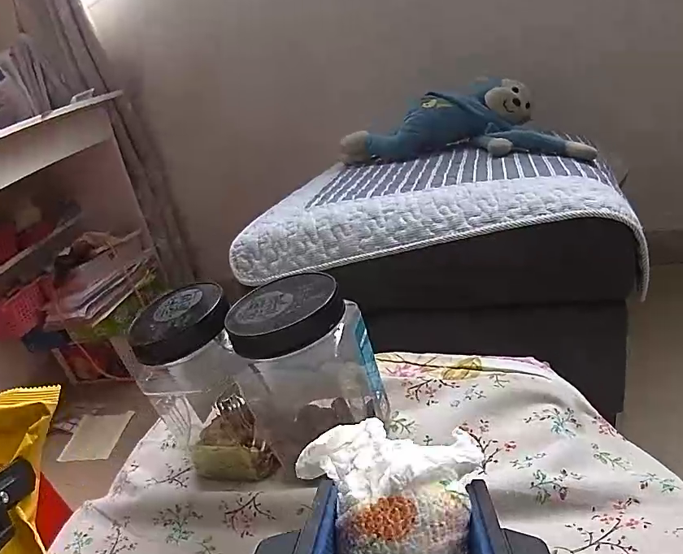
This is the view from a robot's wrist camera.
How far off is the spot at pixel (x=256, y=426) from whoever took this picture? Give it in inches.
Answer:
16.5 inches
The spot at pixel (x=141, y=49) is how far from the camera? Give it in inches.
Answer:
49.2 inches
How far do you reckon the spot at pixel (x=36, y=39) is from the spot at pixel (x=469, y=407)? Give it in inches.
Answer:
57.7 inches
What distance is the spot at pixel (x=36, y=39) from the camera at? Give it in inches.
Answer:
44.0 inches
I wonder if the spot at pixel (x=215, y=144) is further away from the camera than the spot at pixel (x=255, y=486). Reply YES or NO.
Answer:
YES
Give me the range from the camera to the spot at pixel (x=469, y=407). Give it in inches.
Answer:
16.4 inches
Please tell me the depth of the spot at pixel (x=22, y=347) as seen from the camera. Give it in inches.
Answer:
50.7 inches
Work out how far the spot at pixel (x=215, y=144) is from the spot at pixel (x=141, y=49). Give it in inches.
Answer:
15.0 inches
